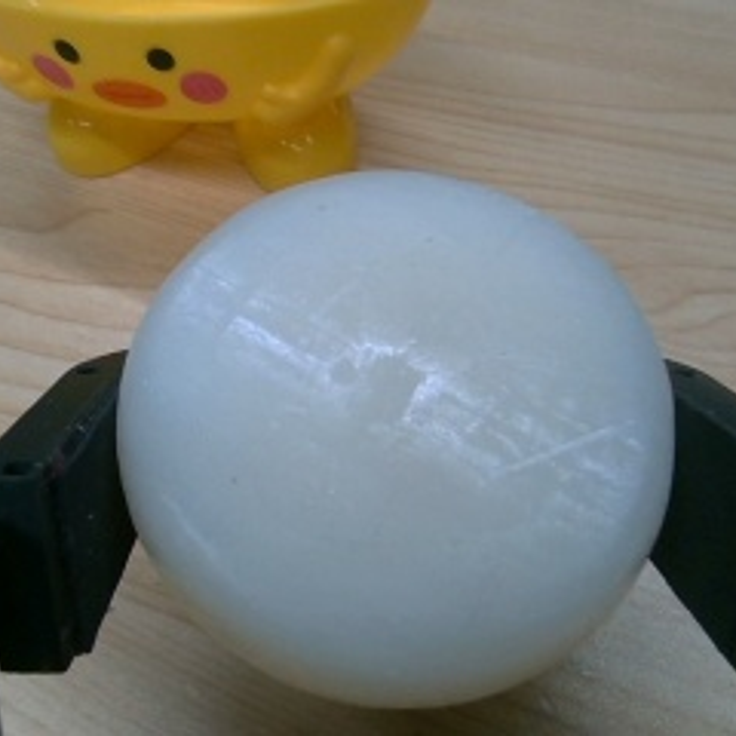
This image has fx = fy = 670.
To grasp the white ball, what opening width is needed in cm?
~6.0 centimeters.
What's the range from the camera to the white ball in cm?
~6.9 centimeters.
